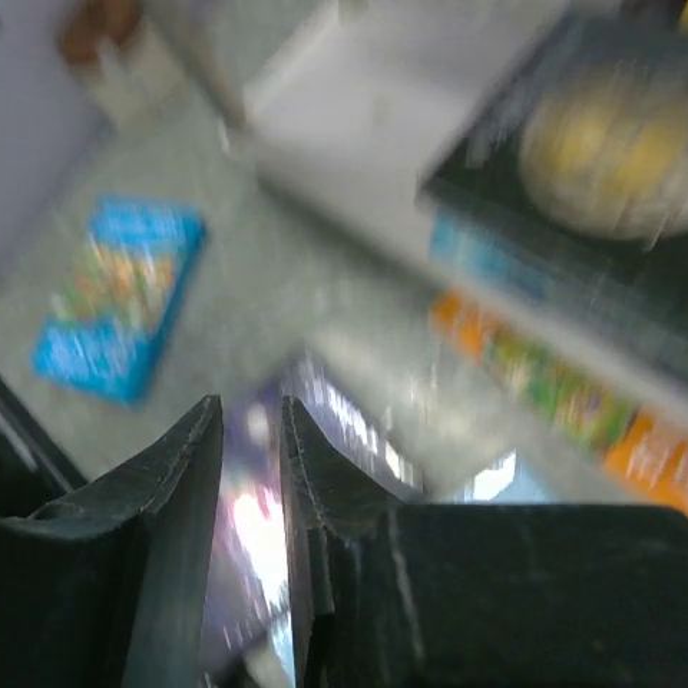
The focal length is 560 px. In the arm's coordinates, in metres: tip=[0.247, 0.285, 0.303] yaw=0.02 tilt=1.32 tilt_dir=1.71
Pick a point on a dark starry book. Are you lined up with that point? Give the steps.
Dark starry book: at (575, 192)
Where the gripper would land if lowered straight down: (445, 522)
Error right in the picture ≈ 0.107 m
Error up in the picture ≈ 0.141 m
Picture right, in the arm's axes = (cos(yaw), sin(yaw)) = (cos(0.02), sin(0.02)) = (1.000, 0.020)
Picture up, in the arm's axes = (-sin(yaw), cos(yaw)) = (-0.020, 1.000)
Move = error right * picture right + error up * picture up = 0.107 * (1.000, 0.020) + 0.141 * (-0.020, 1.000) = (0.104, 0.143) m
Target = tip + move = (0.247, 0.285) + (0.104, 0.143) = (0.351, 0.428) m
Length of the move = sqrt(0.104^2 + 0.143^2) = 0.177 m
Lined up (within 0.02 m)? 0.177 >= 0.02, so no
